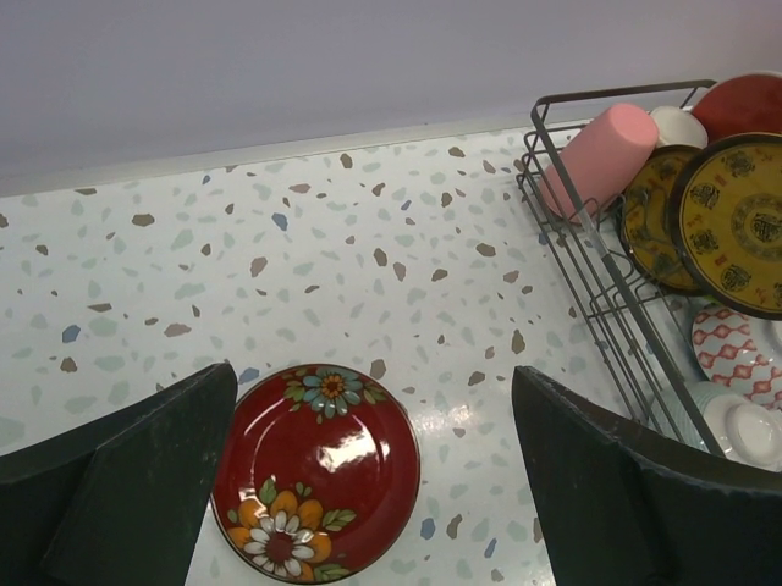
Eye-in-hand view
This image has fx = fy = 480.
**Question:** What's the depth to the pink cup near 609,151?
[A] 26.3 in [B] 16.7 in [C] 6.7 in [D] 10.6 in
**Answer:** B

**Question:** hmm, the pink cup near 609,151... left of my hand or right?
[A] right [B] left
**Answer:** A

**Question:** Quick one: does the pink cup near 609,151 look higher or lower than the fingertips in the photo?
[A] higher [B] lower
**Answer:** A

